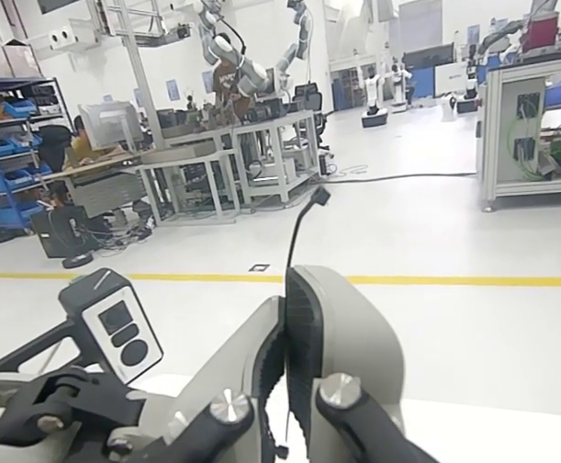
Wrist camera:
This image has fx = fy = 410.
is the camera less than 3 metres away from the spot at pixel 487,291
yes
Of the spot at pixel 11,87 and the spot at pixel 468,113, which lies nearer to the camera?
spot at pixel 11,87
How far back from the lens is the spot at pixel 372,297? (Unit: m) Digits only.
2.11
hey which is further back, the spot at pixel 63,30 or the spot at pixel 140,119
spot at pixel 63,30
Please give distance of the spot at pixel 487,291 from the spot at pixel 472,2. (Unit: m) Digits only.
5.03
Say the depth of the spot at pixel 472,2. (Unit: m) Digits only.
5.64
